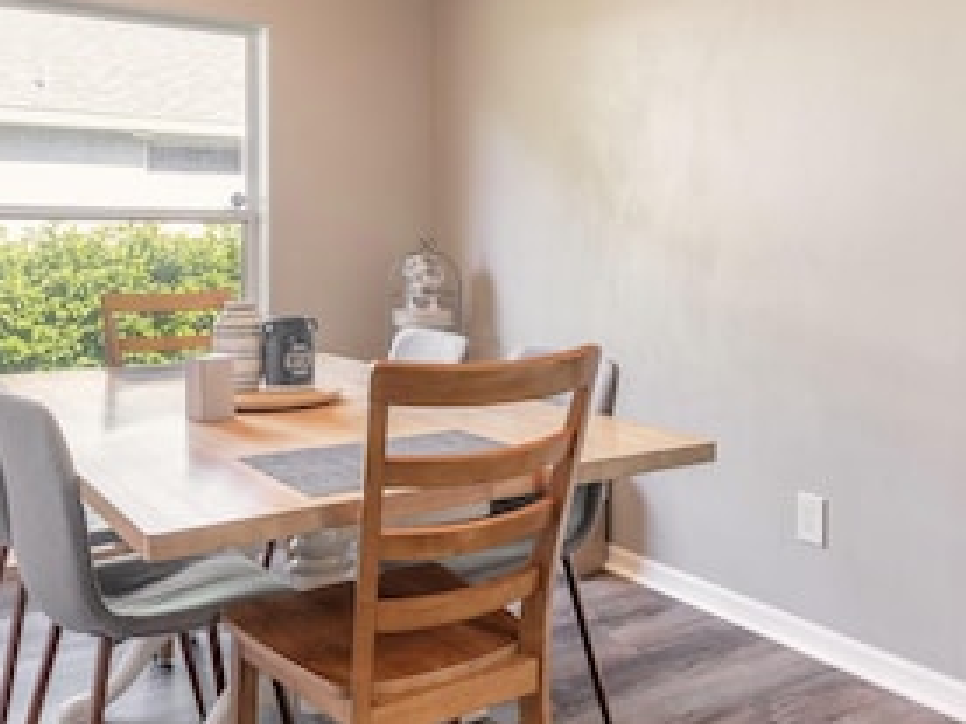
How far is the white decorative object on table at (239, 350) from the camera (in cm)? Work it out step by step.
Endpoints: (241, 299), (239, 389)
Actual span: about 22.3 cm
Span in the image = sqrt((241 - 239)^2 + (389 - 299)^2) = 90 px
Focal length: about 1010 px
Distance = focal length * actual span / span in the image = 1010 * 22.3 / 90 = 250.3 cm
